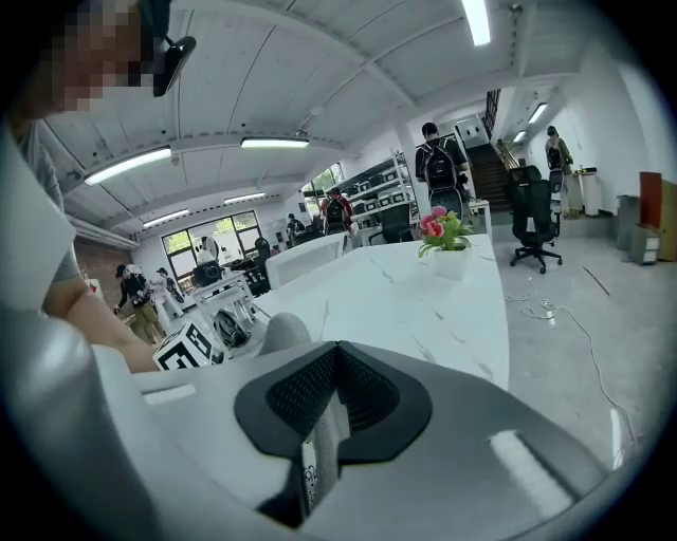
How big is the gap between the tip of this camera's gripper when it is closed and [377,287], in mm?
311

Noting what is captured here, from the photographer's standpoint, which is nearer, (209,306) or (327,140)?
(209,306)

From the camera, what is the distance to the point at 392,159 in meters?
2.415

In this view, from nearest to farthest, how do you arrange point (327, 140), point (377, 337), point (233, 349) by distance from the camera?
point (377, 337) < point (233, 349) < point (327, 140)

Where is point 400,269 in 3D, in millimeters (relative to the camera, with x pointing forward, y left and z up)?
(466, -185, -20)

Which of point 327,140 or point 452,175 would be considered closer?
point 452,175

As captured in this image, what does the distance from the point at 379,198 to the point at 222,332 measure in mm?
3493

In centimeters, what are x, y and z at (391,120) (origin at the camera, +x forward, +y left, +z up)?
(251.6, -106.4, 288.1)

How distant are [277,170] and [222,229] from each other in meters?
2.701

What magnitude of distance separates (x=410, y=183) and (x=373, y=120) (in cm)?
159.0

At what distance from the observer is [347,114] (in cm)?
234.0

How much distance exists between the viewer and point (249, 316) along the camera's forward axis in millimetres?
2237

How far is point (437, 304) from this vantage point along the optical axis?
25.2 cm

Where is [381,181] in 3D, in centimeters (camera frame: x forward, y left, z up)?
(290.0, -82.8, 161.9)

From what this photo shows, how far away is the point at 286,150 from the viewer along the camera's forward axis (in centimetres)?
303.9

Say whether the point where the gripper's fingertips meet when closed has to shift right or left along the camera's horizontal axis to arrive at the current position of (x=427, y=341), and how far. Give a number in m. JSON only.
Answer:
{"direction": "right", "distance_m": 0.126}

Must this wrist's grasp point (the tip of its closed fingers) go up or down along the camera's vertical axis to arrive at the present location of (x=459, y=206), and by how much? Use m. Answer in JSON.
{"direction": "up", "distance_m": 0.600}

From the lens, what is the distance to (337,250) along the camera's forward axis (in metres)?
0.885

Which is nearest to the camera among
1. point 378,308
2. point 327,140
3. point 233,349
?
point 378,308

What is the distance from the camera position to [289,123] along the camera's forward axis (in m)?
2.169

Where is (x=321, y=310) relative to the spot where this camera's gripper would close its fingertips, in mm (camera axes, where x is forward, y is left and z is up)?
(264, 36, -58)

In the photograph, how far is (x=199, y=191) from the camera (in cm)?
295.2

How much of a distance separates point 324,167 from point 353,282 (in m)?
4.639

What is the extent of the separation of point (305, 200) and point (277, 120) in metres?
3.253

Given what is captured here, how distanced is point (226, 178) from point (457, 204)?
4548 millimetres

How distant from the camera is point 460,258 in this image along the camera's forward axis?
27.8cm
